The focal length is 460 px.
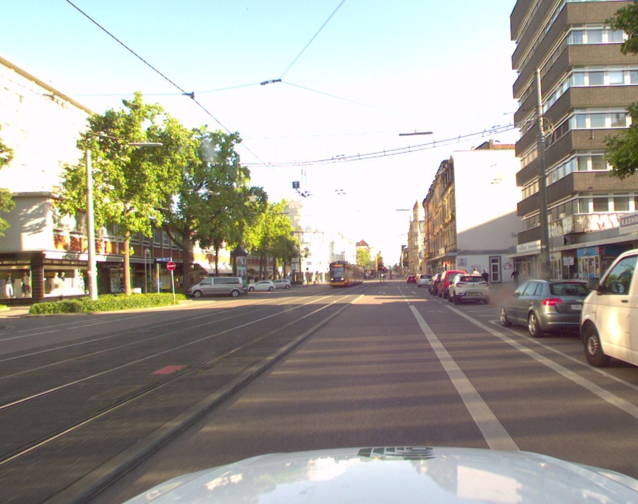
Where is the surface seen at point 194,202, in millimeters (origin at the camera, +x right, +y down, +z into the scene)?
(-10731, -4328, 43789)

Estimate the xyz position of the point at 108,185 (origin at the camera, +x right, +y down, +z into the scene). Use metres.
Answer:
(-15.36, -4.83, 37.69)

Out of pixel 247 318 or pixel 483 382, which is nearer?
pixel 483 382

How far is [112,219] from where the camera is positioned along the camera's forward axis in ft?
122

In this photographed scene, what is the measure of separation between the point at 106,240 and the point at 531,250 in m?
37.3

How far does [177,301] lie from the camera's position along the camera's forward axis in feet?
113

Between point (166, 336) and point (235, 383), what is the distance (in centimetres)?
653

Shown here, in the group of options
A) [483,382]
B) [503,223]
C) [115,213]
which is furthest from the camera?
[503,223]

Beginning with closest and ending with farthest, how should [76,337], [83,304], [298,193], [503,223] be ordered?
[76,337]
[298,193]
[83,304]
[503,223]

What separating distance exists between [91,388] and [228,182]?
41.1 m

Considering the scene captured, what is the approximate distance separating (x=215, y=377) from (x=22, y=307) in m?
36.1

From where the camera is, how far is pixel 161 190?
1574 inches

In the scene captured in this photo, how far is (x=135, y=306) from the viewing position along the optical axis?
31.5 m

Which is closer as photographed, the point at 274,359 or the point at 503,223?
the point at 274,359

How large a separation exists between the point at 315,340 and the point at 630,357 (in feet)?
22.4

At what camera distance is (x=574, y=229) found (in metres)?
30.3

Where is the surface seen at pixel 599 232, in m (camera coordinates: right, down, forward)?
(18.48, -1.30, 27.78)

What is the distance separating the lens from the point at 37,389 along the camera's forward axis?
6845 mm

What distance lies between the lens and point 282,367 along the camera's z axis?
7.77 meters

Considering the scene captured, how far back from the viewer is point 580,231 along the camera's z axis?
29553 mm

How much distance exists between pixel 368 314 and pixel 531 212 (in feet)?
96.0

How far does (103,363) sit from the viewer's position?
8825 millimetres

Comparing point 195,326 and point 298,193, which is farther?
point 298,193
